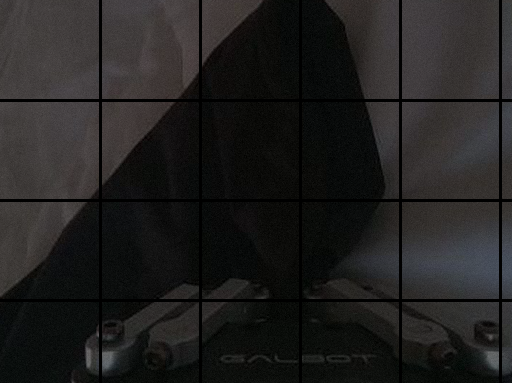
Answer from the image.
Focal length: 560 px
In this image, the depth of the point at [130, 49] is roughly 430 mm.
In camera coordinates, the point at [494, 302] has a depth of 168 mm.
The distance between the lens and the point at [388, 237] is 199 mm.
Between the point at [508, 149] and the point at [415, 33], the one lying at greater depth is the point at [415, 33].
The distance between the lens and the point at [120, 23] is 453 mm.
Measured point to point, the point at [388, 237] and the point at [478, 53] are 69 mm apart.
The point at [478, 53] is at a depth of 181 mm.
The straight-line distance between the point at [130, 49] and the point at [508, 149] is 329 mm.
